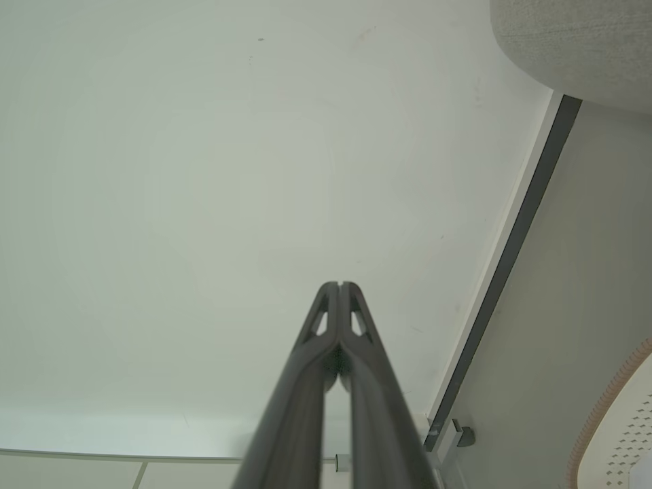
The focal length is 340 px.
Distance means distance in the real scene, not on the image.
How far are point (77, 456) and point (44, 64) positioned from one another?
1.162 meters

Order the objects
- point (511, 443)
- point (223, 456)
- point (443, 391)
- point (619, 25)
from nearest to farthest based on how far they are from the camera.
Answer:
point (619, 25) → point (511, 443) → point (443, 391) → point (223, 456)

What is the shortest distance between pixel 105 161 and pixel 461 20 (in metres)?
0.681

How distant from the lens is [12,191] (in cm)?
67.5

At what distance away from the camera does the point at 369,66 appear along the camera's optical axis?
0.586 m

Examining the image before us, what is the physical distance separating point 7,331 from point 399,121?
1.072 meters

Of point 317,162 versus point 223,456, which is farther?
point 223,456

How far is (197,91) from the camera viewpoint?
1.976 feet

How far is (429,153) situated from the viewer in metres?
0.657

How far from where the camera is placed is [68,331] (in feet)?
2.777

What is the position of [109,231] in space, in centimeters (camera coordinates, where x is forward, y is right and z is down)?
(72.3, -45.8, -2.8)

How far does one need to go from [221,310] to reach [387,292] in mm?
413

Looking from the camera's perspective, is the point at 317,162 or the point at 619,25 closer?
the point at 619,25

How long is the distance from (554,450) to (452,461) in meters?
0.469

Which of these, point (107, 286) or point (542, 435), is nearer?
point (542, 435)

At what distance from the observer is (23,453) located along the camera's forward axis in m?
1.040

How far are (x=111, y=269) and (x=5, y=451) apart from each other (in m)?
0.914

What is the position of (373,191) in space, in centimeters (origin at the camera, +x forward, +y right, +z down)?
(69.2, 9.6, -11.0)

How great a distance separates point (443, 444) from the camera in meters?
0.911

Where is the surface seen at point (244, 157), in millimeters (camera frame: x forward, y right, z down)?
(657, -156, -166)

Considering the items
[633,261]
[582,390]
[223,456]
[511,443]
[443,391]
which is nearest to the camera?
[633,261]

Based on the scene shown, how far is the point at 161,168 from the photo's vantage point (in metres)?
0.664

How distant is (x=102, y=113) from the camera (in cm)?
61.5
